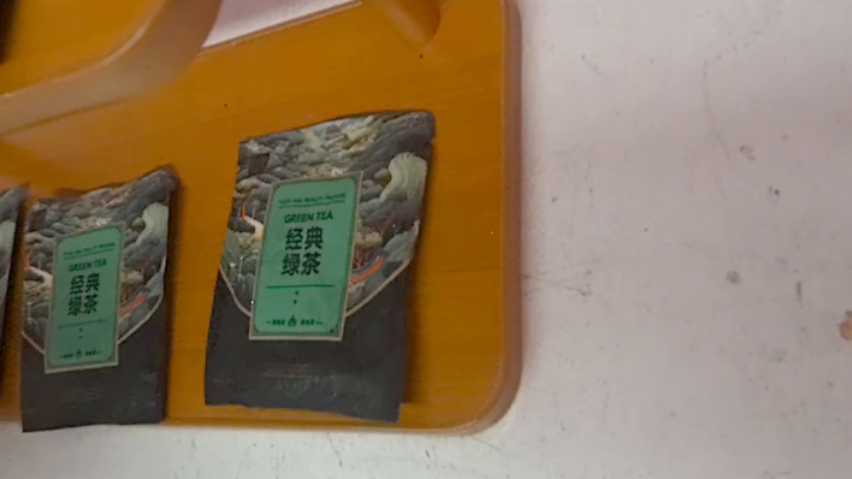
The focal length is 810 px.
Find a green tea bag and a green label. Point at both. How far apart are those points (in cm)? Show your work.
Green tea bag: pixel (312, 297), depth: about 24.9 cm
Green label: pixel (312, 207), depth: about 26.2 cm
Gap across the image: about 2.6 cm
Depth gap = 26.2 - 24.9 = 1.3 cm
Total distance = sqrt(gap across the image^2 + depth gap^2) = sqrt(2.6^2 + 1.3^2) = 2.9 cm
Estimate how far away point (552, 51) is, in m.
0.24
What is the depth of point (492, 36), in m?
0.25
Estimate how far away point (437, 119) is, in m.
0.25
